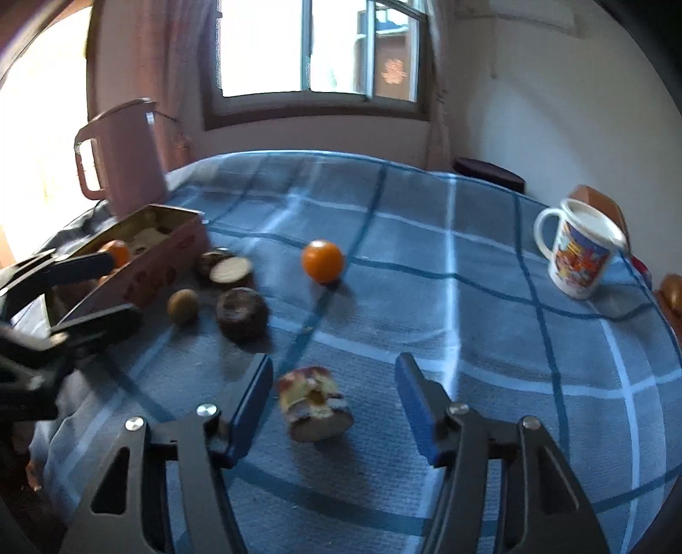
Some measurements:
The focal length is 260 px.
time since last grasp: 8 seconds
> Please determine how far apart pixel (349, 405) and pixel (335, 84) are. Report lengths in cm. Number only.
181.5
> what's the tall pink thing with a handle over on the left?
a pitcher or kettle
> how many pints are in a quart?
2 pints
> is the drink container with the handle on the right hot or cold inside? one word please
unknown
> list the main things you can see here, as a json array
["pink pitcher", "box with items inside", "orange fruit", "dark round fruits", "small brown round item", "small patterned cylinder", "white mug with colorful print", "blue plaid tablecloth", "window", "curtains", "gripper jaws"]
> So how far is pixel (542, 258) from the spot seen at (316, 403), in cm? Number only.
34.8
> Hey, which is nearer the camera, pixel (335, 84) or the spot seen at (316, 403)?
spot seen at (316, 403)
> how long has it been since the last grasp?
8 seconds
